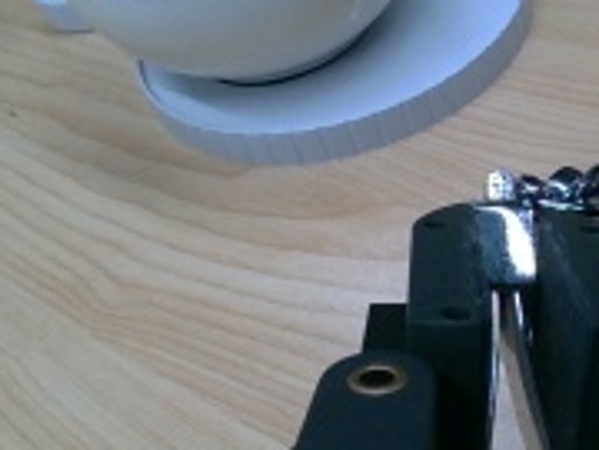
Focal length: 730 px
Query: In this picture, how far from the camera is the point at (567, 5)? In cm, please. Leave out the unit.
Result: 28.3
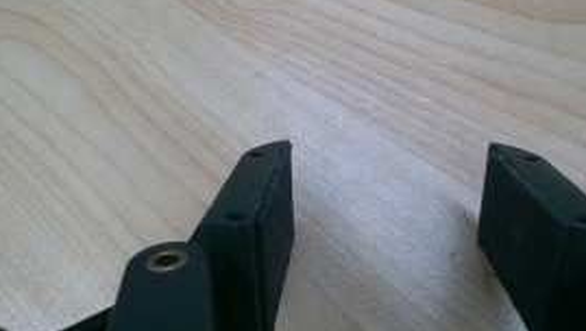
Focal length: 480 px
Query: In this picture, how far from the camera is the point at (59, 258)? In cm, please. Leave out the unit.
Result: 11.4
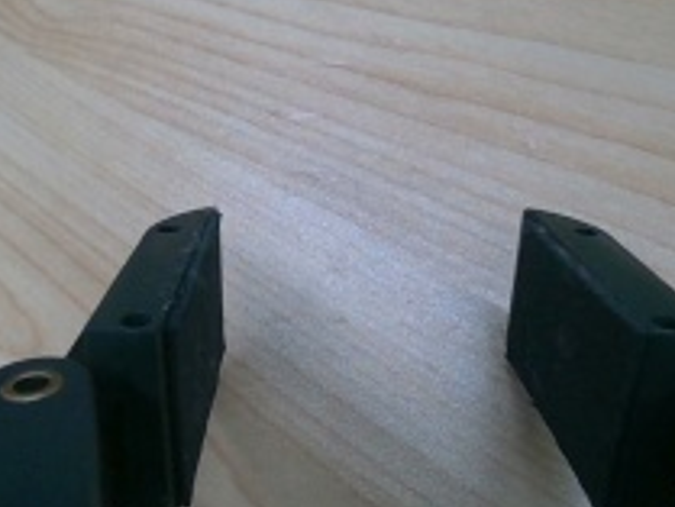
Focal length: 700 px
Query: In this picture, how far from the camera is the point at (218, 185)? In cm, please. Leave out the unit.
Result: 12.8
